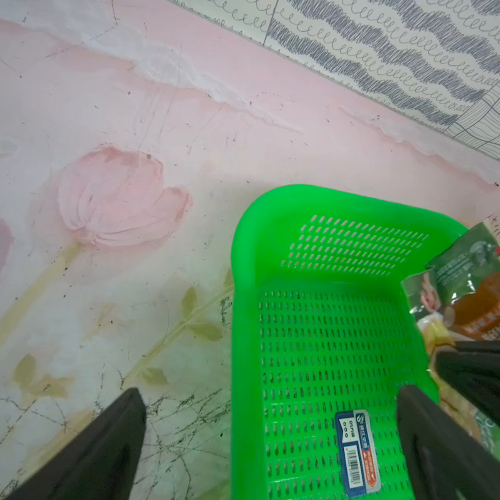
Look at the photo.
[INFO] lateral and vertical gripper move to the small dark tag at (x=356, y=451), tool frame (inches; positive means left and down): [-2.8, 6.4]
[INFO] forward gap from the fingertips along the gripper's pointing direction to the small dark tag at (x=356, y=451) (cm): 7.2
